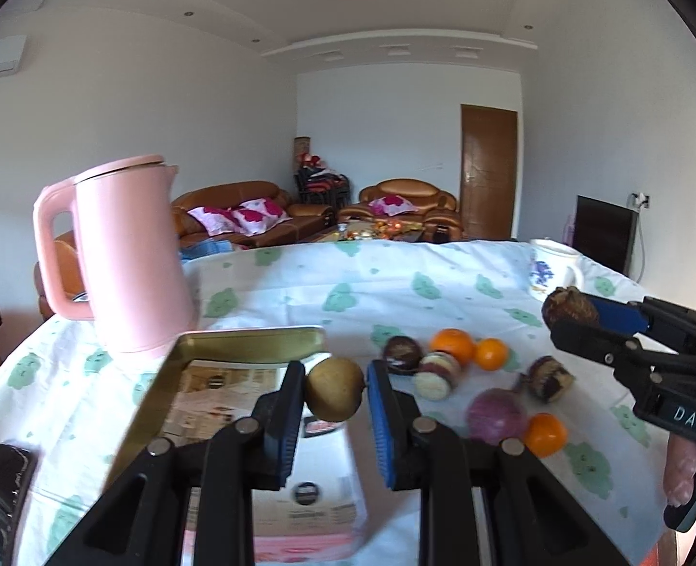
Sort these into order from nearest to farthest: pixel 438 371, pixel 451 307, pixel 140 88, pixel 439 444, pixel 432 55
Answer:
pixel 439 444, pixel 438 371, pixel 451 307, pixel 140 88, pixel 432 55

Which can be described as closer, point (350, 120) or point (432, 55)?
point (432, 55)

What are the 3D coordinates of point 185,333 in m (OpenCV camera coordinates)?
(-0.159, 0.049, 0.255)

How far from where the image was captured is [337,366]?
0.11 meters

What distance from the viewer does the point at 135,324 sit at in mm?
268

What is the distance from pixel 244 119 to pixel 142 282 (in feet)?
12.36

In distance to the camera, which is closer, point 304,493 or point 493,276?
point 304,493

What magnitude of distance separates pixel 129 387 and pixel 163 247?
161mm

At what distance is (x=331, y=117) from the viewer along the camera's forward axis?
416.8 cm

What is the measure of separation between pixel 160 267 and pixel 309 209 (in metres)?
3.48

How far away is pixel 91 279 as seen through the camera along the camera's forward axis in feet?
0.78

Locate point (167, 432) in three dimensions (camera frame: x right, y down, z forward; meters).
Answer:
(-0.148, 0.123, 0.187)

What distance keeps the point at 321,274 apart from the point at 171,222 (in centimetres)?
23.8

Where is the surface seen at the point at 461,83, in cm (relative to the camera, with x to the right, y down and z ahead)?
(171.4, -298.0, 340.6)

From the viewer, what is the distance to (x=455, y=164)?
3874 millimetres

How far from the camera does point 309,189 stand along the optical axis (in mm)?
4063

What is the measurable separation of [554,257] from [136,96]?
3053 mm

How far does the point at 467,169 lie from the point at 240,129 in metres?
3.18

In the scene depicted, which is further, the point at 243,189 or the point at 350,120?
the point at 350,120

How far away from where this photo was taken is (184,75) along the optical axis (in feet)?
7.03

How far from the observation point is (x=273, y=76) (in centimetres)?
352.1

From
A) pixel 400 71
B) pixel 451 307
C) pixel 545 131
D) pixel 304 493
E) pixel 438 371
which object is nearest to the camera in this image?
pixel 304 493

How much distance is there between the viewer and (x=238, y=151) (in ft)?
10.53
